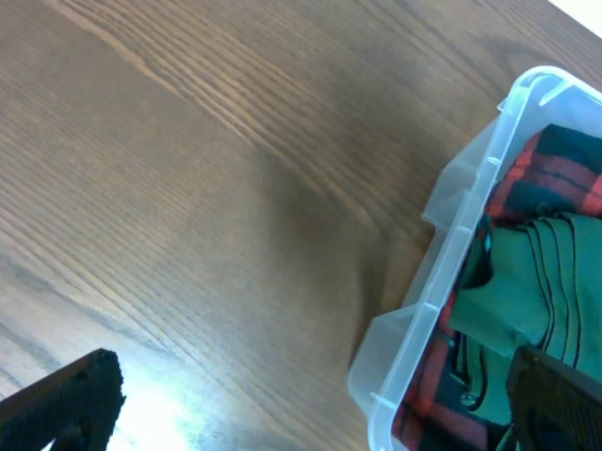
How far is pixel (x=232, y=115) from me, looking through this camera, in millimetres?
~370 millimetres.
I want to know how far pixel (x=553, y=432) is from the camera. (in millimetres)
~79 millimetres.
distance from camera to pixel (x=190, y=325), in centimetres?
~32.8 centimetres.
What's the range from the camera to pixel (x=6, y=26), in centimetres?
~35.4 centimetres.
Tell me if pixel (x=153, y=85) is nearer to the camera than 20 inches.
Yes.
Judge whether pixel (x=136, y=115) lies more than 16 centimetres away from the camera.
Yes.
